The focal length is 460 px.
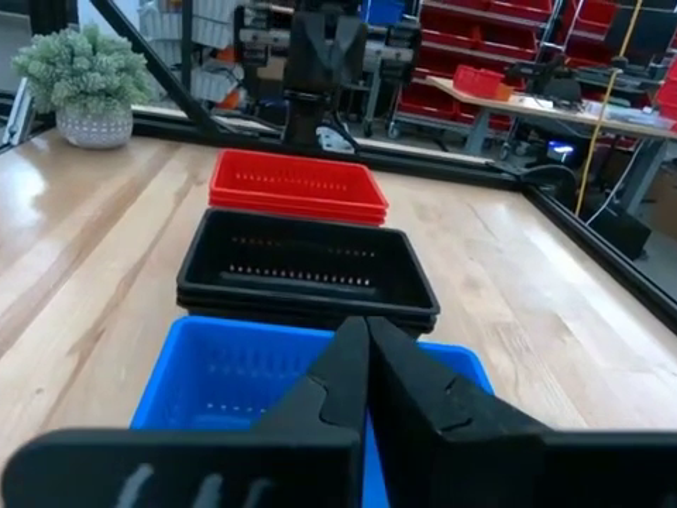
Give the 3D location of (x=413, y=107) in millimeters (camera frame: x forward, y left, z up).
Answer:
(4285, -693, 1349)

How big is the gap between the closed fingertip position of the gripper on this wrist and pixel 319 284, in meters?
0.27

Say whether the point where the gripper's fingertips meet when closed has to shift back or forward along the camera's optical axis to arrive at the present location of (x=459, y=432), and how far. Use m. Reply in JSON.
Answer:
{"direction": "back", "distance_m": 0.052}

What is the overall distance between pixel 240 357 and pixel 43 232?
0.28 metres

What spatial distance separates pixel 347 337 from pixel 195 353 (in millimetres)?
154

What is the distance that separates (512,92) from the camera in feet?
8.66

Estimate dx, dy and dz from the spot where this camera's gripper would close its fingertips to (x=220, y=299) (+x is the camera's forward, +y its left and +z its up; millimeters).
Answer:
(147, 73, -6)

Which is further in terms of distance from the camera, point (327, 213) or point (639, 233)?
point (639, 233)

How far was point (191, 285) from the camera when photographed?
25.1 centimetres

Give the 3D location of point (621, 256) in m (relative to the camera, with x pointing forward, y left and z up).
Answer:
(0.531, -0.321, -0.003)

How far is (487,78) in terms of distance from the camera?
2.42 meters

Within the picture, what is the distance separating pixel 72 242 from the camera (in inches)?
15.25

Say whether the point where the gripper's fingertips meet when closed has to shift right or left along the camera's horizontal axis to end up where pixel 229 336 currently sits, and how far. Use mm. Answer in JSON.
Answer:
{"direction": "left", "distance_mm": 60}

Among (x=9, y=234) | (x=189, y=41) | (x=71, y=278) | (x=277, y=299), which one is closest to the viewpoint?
(x=277, y=299)

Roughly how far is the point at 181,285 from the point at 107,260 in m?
0.16

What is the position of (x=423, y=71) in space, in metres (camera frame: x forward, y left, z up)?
(4.221, -0.773, 1.664)

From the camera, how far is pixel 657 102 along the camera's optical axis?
259.5 centimetres

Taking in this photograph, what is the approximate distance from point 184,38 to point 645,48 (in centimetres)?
333.3

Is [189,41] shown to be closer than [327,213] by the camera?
No

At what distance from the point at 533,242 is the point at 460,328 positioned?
250 millimetres

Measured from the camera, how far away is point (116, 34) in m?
0.59

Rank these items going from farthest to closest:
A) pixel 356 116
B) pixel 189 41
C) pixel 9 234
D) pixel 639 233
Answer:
pixel 356 116
pixel 639 233
pixel 189 41
pixel 9 234

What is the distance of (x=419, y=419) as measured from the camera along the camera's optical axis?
2.56 inches

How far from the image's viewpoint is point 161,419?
185mm

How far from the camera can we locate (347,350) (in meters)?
0.09

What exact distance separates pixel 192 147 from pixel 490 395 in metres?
0.67

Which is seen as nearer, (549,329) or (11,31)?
(549,329)
